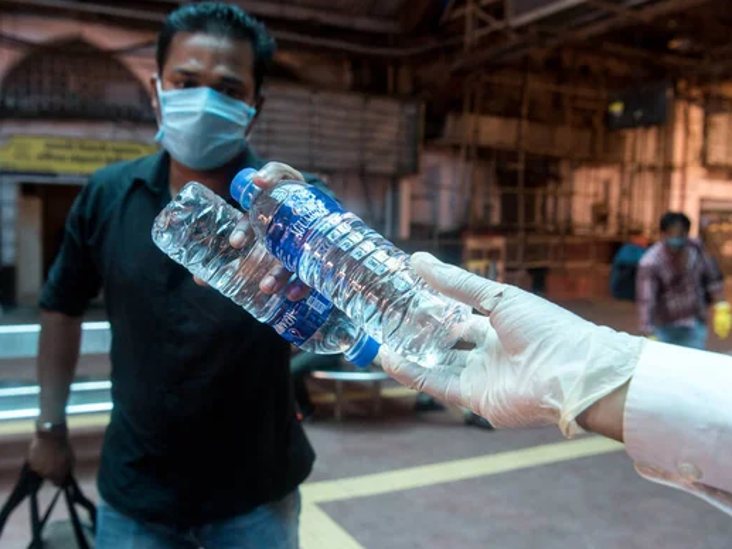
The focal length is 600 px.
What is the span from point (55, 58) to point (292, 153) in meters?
4.26

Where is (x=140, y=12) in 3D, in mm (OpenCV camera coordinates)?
(-3722, -4343, 9894)

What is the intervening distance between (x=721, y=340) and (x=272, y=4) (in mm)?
9497

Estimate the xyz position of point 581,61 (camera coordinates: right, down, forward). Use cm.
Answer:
(550, -545, 1530)

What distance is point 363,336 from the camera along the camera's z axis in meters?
1.22

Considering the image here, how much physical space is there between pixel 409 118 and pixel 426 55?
134cm

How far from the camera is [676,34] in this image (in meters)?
14.0

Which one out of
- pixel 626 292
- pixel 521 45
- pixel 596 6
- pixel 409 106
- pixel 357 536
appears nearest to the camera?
pixel 357 536

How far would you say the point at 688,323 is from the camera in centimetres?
480

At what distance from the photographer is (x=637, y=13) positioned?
9.04 metres

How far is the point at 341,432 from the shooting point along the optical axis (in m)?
4.73

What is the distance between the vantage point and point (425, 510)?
339 centimetres

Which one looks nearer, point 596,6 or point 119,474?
point 119,474

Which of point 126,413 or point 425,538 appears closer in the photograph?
point 126,413

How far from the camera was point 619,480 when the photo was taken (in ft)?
12.8

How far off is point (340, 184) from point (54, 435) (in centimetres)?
1100

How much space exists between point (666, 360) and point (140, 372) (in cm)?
116

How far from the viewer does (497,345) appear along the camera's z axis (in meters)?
1.10

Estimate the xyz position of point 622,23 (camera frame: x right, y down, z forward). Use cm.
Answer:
(412, -404, 962)

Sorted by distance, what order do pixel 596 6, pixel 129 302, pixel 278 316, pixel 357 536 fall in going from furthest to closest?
pixel 596 6, pixel 357 536, pixel 129 302, pixel 278 316

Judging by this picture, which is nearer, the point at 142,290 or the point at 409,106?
the point at 142,290

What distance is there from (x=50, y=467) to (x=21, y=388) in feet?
9.59

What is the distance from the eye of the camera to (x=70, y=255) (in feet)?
5.40
